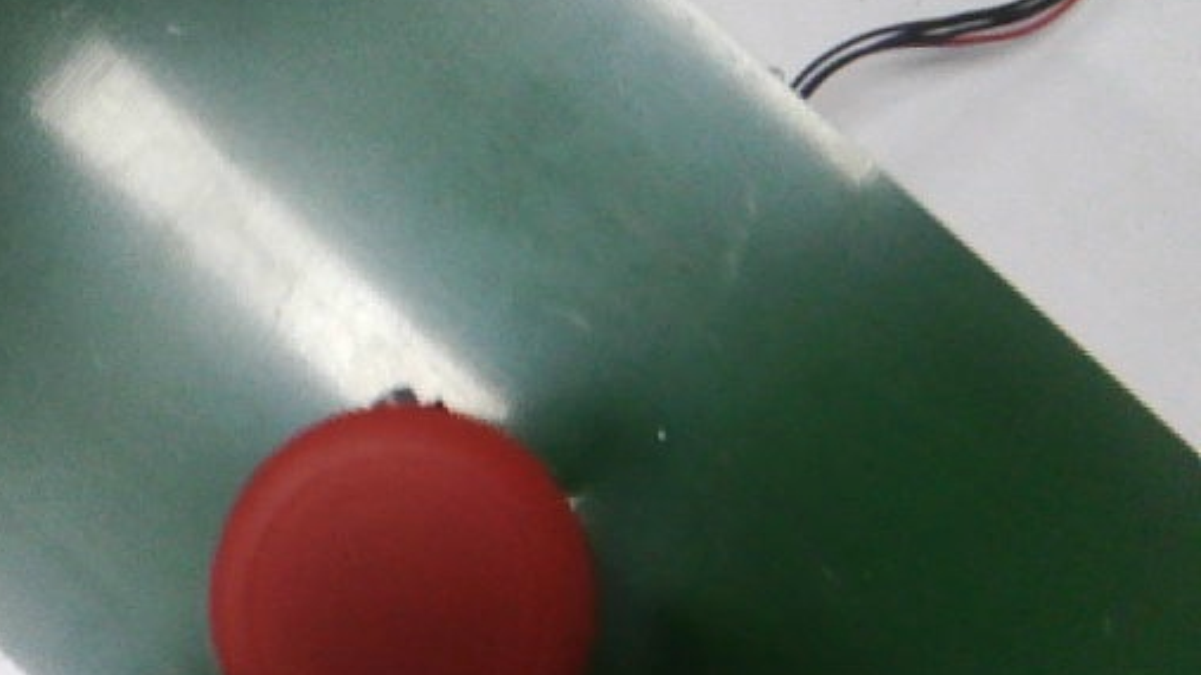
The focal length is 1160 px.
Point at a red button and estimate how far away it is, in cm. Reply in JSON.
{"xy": [403, 583], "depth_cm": 12.4}
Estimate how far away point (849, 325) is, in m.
0.184
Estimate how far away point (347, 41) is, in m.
0.187
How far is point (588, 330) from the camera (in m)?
0.186
